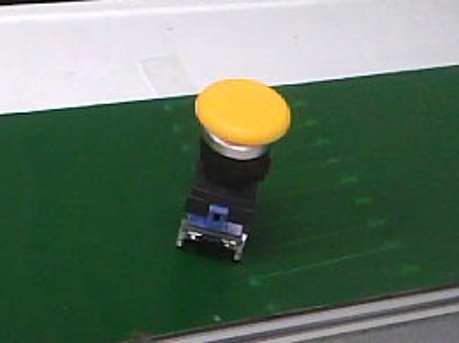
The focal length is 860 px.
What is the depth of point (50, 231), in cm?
38.4
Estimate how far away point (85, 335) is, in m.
0.35
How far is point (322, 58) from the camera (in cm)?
62.4
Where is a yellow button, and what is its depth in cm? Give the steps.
Location: (238, 111)
Edges: (196, 112), (289, 112)
Size in the image = 289 − 196 = 93 px
Physical size ≈ 3.7 cm
Distance = focal length × physical size ÷ size in the image = 860 × 3.7 ÷ 93 = 34.2 cm
